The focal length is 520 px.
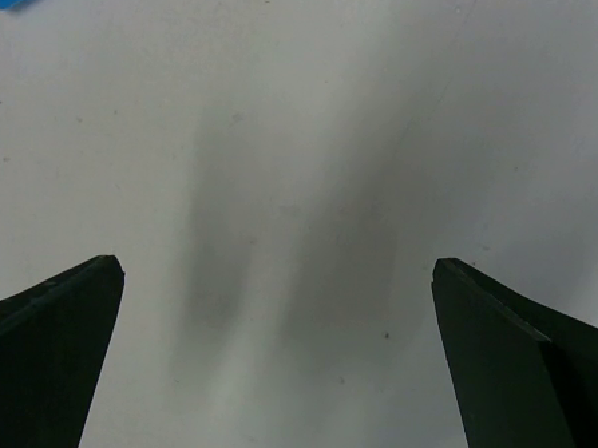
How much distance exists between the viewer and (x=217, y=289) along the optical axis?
213 mm

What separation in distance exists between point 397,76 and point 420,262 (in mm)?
65

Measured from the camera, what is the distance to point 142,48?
6.94 inches

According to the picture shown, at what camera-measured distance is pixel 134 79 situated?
7.17 inches

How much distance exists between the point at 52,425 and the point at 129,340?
0.131 meters

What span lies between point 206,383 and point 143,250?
0.069 m

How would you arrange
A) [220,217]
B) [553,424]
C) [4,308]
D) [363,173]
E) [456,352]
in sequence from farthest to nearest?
[220,217] > [363,173] > [456,352] > [4,308] > [553,424]

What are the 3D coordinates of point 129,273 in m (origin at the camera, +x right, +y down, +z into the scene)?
(-0.072, 0.021, 0.221)

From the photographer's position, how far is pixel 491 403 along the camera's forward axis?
10.8cm

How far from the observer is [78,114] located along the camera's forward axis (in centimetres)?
19.4

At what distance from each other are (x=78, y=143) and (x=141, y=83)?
39 millimetres

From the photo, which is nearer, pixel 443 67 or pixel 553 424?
pixel 553 424

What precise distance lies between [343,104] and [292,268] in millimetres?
65

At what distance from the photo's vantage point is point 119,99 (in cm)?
18.7

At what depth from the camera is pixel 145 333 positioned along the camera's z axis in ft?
0.769

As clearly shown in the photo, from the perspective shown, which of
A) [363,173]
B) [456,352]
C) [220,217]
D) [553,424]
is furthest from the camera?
[220,217]

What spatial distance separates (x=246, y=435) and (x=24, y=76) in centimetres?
18.1

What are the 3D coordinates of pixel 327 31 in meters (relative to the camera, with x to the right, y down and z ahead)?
(0.009, -0.059, 0.158)

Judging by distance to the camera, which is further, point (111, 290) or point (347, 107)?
point (347, 107)

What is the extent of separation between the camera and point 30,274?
23.8 cm

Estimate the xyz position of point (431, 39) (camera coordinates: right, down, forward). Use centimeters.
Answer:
(3.9, -5.4, 15.1)

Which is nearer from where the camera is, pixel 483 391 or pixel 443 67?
pixel 483 391

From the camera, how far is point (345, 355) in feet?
0.689
